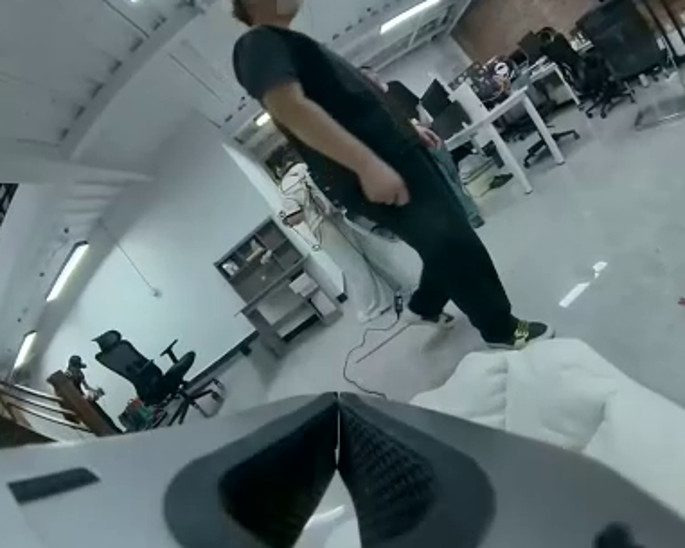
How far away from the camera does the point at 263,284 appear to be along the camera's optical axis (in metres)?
3.055

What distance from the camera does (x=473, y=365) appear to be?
567 mm

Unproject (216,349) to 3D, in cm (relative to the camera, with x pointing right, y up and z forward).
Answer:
(-164.9, -100.7, 333.1)

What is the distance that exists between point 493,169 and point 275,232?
265.6cm

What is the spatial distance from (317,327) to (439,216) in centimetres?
247.0

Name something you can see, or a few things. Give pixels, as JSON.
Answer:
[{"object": "seat", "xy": [587, 396]}]

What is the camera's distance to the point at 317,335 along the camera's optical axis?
2.818 meters

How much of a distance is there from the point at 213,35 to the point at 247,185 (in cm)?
161.3

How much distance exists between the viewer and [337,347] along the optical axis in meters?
2.246

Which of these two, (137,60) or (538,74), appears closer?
(137,60)

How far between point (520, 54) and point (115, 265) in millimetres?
7262

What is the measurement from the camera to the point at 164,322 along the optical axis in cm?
323.5

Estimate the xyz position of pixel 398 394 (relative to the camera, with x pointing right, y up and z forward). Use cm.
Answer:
(27.8, -60.2, 128.9)

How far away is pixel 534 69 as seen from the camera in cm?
309.5

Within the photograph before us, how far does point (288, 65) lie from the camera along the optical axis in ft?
1.987

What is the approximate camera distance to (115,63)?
1396mm

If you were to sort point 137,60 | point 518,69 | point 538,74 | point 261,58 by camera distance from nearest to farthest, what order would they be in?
point 261,58
point 137,60
point 518,69
point 538,74

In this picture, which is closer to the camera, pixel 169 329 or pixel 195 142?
pixel 195 142
